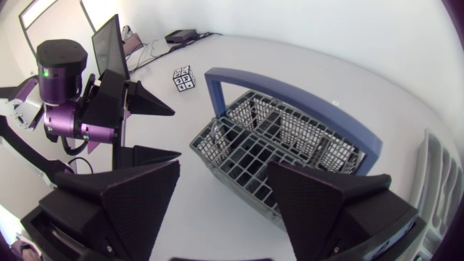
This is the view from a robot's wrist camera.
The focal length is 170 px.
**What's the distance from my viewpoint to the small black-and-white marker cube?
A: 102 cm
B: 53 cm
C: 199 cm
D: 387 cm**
B

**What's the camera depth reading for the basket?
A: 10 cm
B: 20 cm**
B

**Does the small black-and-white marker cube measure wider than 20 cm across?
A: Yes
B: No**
B

